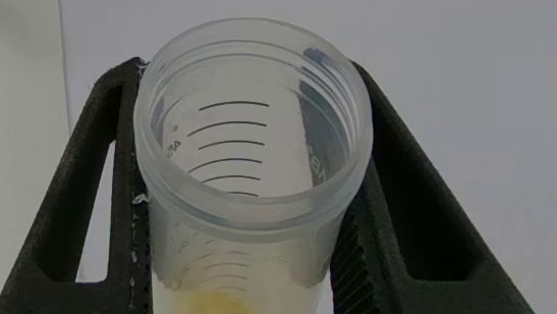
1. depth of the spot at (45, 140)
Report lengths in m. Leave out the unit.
0.391
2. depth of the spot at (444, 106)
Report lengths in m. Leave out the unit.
0.311
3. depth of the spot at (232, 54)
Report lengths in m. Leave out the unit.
0.111
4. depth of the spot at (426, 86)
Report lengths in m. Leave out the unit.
0.316
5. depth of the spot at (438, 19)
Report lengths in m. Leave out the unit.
0.317
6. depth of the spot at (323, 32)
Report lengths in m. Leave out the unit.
0.340
